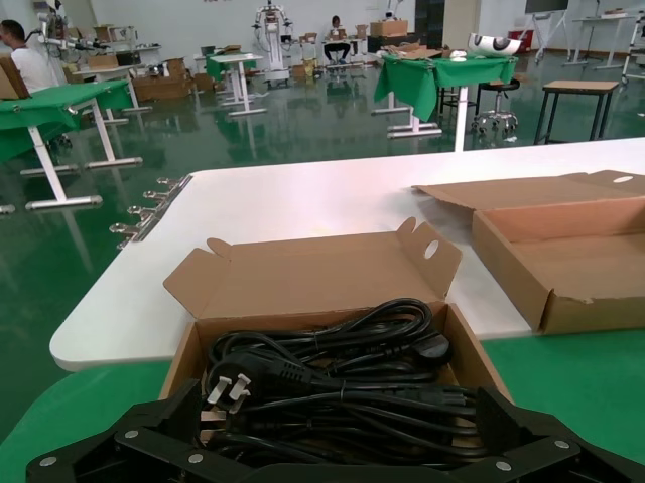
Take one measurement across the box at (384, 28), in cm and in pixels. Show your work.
Real size: about 39.6 cm
Edge pixels: (370, 28), (407, 28)
Size in pixels = 407 - 370 = 37 px
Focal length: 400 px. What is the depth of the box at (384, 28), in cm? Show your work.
Distance from the camera = focal length * real size / size in pixels = 400 * 39.6 / 37 = 428.1 cm
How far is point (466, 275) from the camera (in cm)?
48.5
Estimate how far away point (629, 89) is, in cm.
479.0
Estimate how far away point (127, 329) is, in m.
0.44
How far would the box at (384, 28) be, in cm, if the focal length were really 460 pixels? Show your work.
Distance from the camera = focal length * real size / size in pixels = 460 * 39.6 / 37 = 492.3 cm
